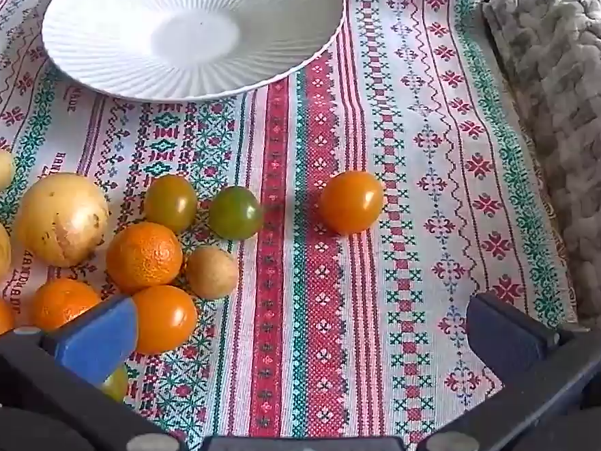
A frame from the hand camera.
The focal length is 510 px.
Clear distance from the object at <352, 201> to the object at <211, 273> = 0.05 meters
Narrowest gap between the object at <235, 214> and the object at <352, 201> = 0.03 meters
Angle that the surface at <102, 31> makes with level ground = 28 degrees
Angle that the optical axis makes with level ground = 59 degrees
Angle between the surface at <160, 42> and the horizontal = 5 degrees
